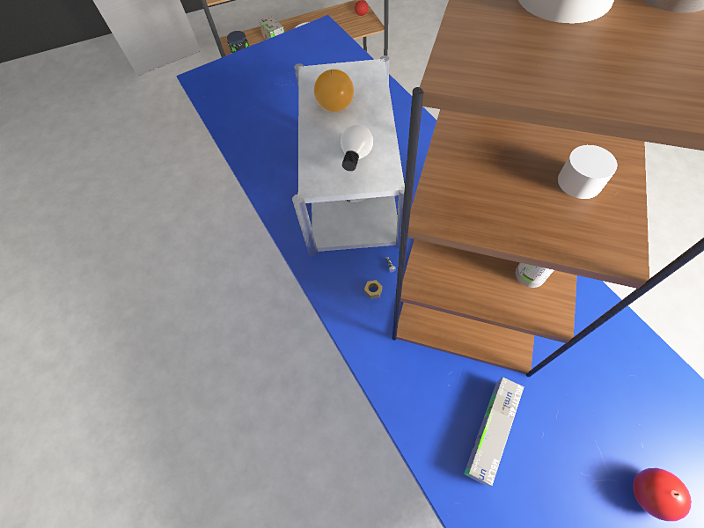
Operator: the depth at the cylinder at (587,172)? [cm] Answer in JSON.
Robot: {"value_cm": 43}
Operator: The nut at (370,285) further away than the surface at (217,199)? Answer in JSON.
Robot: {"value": false}
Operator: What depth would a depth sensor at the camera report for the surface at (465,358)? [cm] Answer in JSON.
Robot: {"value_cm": 75}
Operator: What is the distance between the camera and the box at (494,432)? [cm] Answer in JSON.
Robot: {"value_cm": 65}
